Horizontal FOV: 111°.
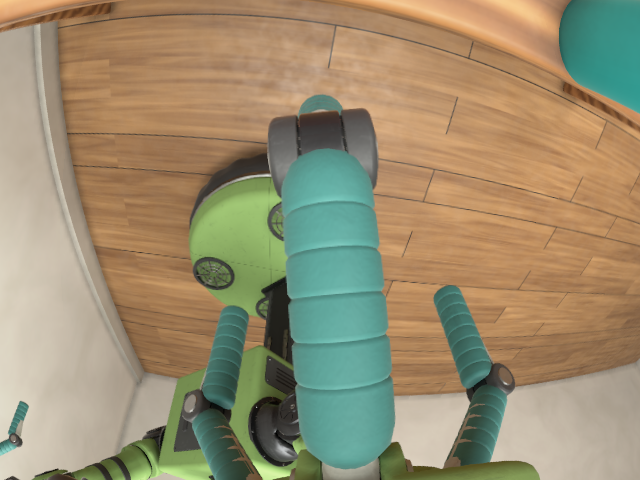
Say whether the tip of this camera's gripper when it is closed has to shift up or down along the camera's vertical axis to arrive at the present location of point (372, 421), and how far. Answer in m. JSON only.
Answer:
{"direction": "down", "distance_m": 0.016}

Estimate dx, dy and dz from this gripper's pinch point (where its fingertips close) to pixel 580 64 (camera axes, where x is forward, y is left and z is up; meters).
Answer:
(0.023, -0.173, 0.128)

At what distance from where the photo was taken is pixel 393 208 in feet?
3.768

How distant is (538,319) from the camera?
63.52 inches

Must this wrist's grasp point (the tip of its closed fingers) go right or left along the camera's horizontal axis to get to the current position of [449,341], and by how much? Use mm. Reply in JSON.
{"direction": "right", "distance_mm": 47}

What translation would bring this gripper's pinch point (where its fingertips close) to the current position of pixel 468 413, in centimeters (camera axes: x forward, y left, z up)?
(-3.7, -4.5, -5.3)

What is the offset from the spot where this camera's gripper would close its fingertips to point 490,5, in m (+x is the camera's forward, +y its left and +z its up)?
(0.025, -0.105, 0.160)

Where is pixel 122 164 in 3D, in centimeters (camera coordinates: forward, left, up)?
(100.7, 69.8, 26.7)

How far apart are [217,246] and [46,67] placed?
844mm

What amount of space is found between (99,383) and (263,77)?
1590 mm

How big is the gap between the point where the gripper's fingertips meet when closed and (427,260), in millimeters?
1249

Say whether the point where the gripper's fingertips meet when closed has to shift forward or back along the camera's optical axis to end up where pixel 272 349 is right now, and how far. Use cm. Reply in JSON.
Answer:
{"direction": "forward", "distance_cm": 69.2}

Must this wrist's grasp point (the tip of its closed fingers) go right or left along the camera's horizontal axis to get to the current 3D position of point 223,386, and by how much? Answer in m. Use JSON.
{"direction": "left", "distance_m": 0.044}

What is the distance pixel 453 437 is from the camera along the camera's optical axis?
1813 millimetres

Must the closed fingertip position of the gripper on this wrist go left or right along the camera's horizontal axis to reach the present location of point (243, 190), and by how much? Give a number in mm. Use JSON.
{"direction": "left", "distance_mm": 209}

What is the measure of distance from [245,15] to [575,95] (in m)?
1.054

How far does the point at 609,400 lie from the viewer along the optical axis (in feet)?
6.626

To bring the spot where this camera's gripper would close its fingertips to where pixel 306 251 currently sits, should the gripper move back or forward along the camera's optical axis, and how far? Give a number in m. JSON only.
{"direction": "back", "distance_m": 0.090}

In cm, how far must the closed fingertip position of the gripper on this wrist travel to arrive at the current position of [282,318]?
79.3

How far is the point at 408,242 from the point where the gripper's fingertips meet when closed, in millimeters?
1159
